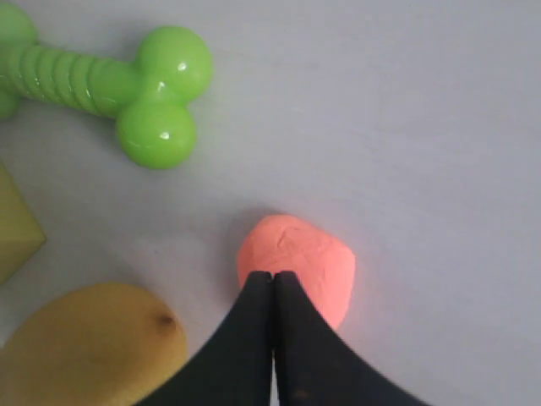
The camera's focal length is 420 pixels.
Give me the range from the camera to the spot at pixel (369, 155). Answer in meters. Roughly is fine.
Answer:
Estimated at 0.16 m.
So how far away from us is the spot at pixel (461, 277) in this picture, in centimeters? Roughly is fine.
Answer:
Somewhere near 15 cm.
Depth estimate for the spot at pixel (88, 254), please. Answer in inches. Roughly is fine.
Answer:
Depth: 8 in.
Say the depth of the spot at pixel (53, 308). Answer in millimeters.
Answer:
I'd estimate 144 mm.
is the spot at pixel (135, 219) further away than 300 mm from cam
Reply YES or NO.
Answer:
NO.
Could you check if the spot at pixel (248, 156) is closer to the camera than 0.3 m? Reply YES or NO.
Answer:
YES.
